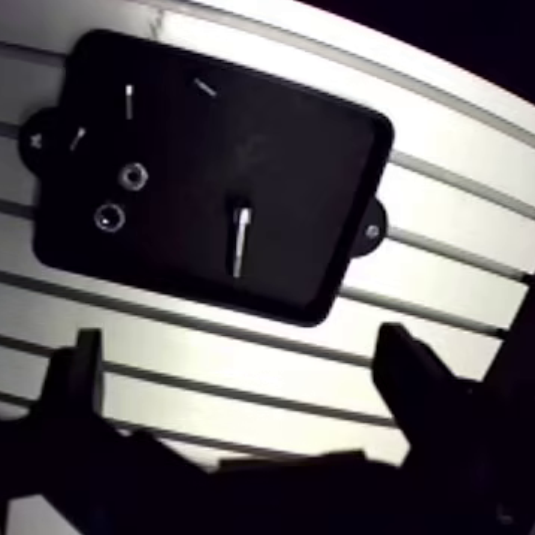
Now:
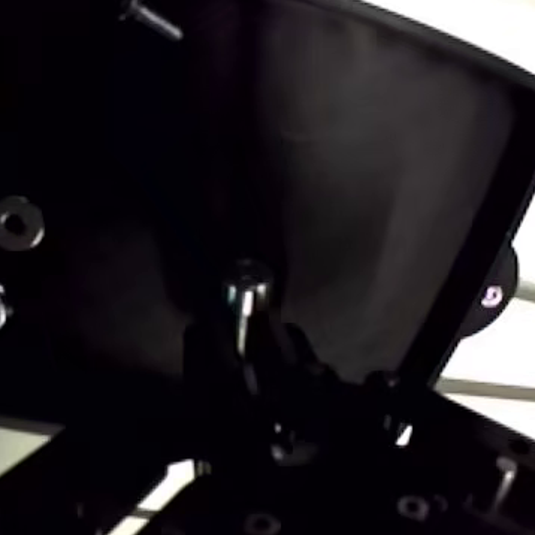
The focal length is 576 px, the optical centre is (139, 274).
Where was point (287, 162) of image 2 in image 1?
[260, 154]
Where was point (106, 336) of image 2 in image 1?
[169, 241]
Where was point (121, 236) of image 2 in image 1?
[182, 186]
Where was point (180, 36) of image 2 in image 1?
[215, 95]
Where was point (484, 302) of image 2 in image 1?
[367, 234]
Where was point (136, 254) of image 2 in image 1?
[188, 196]
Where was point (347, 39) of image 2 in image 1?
[287, 99]
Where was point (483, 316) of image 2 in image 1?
[367, 243]
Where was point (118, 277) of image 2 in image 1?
[179, 207]
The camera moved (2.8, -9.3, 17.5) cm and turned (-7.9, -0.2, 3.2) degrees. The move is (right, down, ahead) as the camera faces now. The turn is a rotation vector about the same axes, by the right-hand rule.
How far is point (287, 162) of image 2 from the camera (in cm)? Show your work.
Match in image 1: (260, 154)
Lens distortion: too large to triangulate
Depth by eye ~ 15.4 cm
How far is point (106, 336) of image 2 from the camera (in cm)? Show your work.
Match in image 1: (169, 241)
Lens distortion: small
With the camera's turn undone = (169, 241) rotated by (7.9, 0.2, -3.2) degrees = (167, 158)
Parallax in y = 158 - 336 = -178 px
Pixels from centre = 158 - 274 = -116 px
Depth = (focal length * move down - pixels from centre * move ahead) / parallax = (576 * (-9.3) - (-116) * 17.5) / (-178) = (-5356.8 - (-2030)) / (-178) = -3326.8 / (-178) = 18.7 cm
